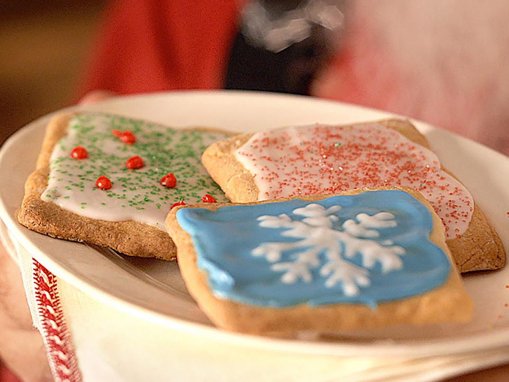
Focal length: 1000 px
A gripper closing on the cookie with green sprinkles at pixel [116, 181] needs an opening of about 6 cm.
The longest side of the cookie with red sugar at pixel [354, 170] is approximately 10 cm.
The estimated depth of the cookie with red sugar at pixel [354, 170] from the camera is 34 cm.
